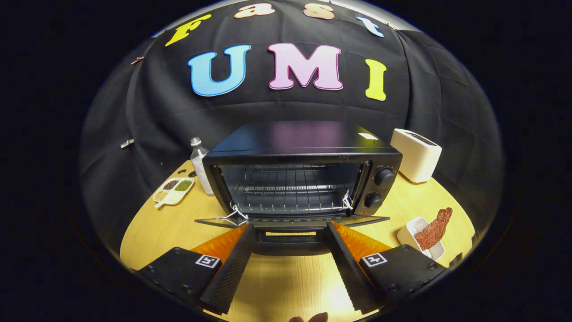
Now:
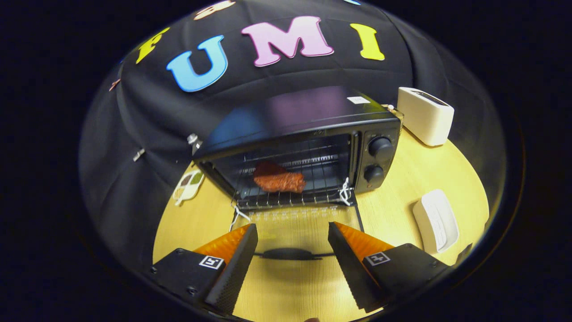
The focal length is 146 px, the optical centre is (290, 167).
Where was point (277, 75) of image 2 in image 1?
[285, 102]
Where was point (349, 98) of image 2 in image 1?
[360, 133]
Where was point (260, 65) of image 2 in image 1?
[273, 87]
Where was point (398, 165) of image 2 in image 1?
[387, 197]
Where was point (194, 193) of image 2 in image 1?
[179, 199]
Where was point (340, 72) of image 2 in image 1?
[343, 109]
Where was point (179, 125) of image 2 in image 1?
[178, 126]
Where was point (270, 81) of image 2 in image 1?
[277, 105]
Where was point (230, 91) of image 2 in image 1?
[238, 107]
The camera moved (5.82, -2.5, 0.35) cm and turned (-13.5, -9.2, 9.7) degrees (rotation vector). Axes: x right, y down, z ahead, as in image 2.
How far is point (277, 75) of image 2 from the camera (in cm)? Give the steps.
Same point in image 1: (285, 102)
Lens distortion: too large to triangulate
Depth ≈ 52.1 cm
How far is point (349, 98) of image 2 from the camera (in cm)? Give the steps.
Same point in image 1: (360, 133)
Lens distortion: too large to triangulate
Depth ≈ 21.9 cm
